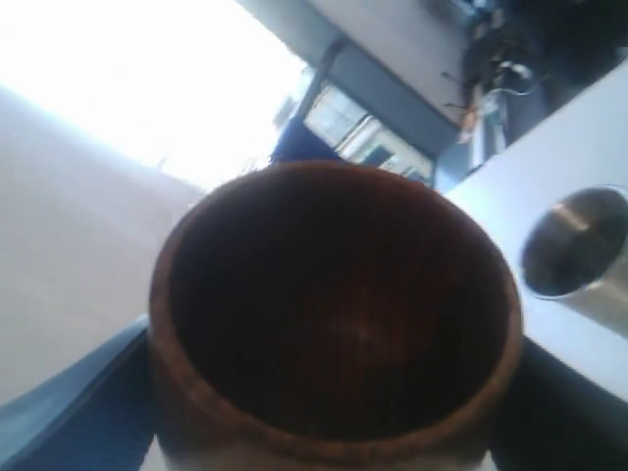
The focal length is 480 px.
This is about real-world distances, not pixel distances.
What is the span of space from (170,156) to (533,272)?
2.19 meters

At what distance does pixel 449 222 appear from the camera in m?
0.11

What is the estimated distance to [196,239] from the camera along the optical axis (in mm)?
105

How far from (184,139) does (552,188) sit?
1.98m

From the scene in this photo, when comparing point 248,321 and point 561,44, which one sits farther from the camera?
point 561,44

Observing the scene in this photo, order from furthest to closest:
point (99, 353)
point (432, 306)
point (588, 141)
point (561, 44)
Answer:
1. point (561, 44)
2. point (588, 141)
3. point (432, 306)
4. point (99, 353)

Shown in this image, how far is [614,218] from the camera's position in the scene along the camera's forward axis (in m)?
0.29

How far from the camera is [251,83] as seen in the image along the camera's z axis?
7.358ft

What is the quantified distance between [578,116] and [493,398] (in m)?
0.61

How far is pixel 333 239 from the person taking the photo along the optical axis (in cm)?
12.7

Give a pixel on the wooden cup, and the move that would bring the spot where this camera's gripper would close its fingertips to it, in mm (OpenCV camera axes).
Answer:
(334, 325), offset (5, 0, 18)

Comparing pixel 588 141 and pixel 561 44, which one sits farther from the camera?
pixel 561 44

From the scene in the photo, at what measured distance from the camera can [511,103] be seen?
2.754ft

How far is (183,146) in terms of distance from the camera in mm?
2309

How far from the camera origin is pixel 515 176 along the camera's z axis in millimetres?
637

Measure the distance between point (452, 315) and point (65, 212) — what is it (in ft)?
2.24

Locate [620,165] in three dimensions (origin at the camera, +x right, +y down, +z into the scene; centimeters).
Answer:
(30.9, -4.9, 48.9)

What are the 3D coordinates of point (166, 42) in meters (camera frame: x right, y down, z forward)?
(-0.636, -0.745, 2.119)
